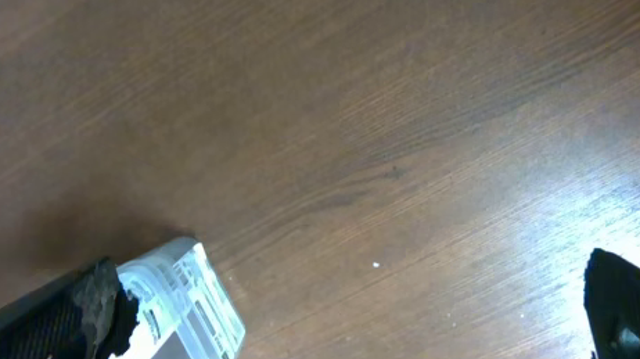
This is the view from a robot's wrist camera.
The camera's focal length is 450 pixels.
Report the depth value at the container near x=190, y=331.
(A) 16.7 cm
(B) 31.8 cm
(B) 31.8 cm
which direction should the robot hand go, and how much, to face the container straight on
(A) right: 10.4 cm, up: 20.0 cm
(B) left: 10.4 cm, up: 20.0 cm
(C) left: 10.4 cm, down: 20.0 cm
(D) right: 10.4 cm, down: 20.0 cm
(C) left: 10.4 cm, down: 20.0 cm
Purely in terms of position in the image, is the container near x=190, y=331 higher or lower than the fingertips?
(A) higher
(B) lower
(B) lower
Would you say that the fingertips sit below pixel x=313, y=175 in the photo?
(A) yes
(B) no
(A) yes
